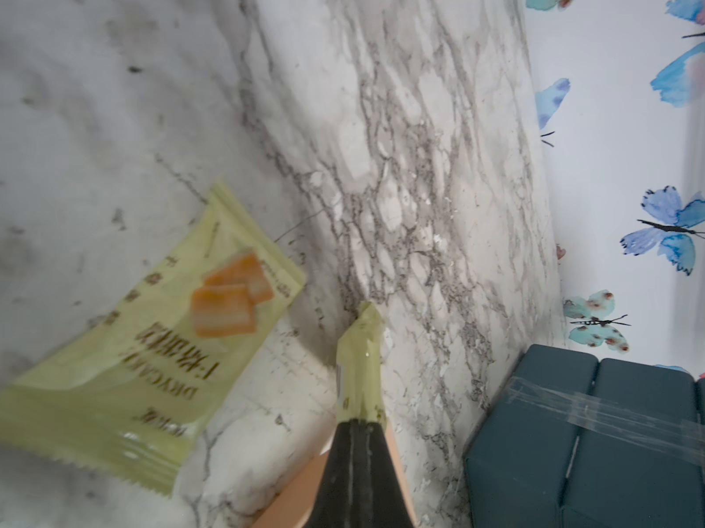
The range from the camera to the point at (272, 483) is 13 centimeters.
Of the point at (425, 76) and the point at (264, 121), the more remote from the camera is the point at (425, 76).
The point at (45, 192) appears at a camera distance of 8 centimeters.
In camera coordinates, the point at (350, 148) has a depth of 16 centimeters.
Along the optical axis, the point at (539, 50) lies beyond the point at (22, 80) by 29 centimeters.
